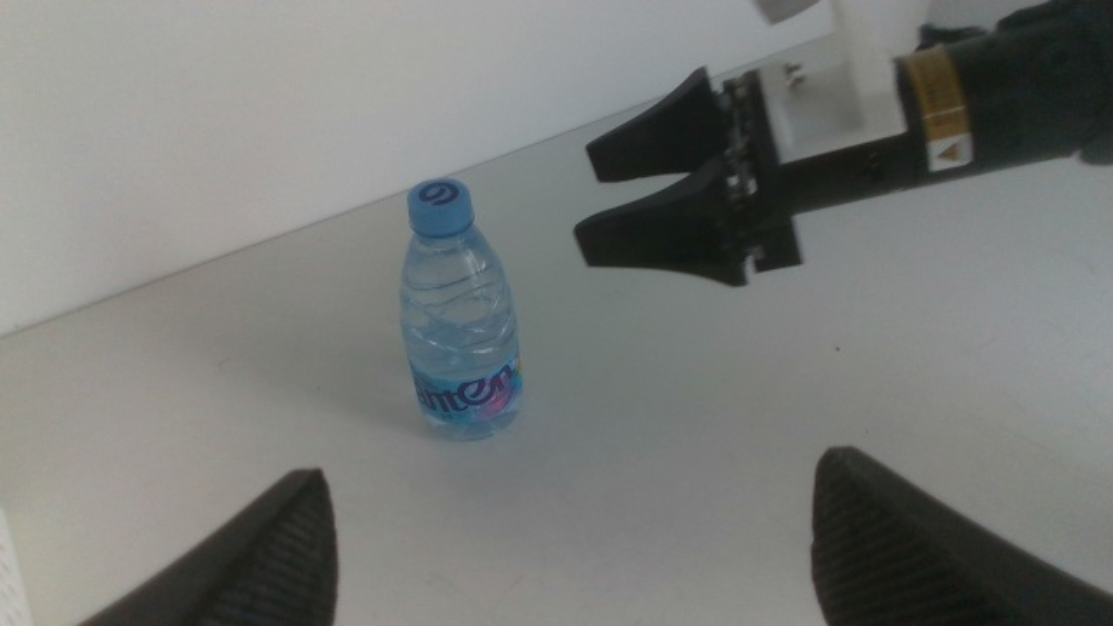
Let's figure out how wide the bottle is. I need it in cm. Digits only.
6.1

